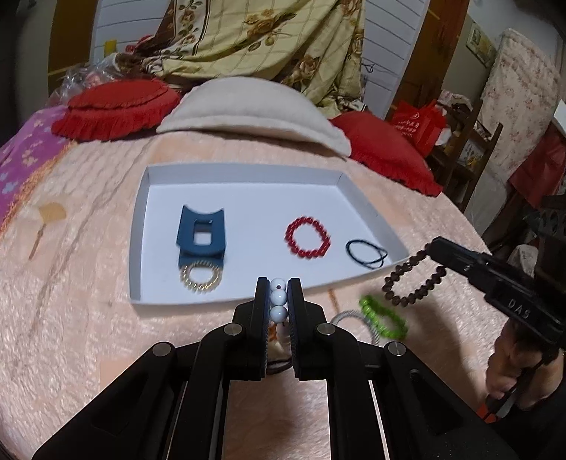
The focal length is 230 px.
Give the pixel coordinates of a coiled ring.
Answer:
(201, 278)

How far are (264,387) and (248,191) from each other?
0.862 ft

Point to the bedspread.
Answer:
(74, 304)

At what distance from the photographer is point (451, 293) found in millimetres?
302

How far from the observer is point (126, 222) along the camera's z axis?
229 millimetres

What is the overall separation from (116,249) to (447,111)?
152.1cm

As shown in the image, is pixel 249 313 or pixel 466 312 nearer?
pixel 249 313

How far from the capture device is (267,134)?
47.4 centimetres

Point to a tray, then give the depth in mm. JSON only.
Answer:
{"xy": [242, 170], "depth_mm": 338}

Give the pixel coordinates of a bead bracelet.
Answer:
[308, 236]

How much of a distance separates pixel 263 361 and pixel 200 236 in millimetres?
207

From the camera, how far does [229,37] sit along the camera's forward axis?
693 millimetres

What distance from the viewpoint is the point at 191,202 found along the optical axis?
28.9 centimetres

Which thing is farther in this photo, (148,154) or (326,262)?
(148,154)

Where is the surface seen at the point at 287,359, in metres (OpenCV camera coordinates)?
(0.004, 0.114, 0.181)

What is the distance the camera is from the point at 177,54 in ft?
2.223

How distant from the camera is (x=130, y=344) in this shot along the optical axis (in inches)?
5.80

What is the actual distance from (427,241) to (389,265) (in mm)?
198

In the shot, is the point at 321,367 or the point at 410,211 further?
the point at 410,211

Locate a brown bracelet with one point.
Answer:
(414, 282)

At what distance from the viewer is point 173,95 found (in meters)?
0.431

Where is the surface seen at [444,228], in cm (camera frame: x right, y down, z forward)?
(39.8, -0.5, 46.4)
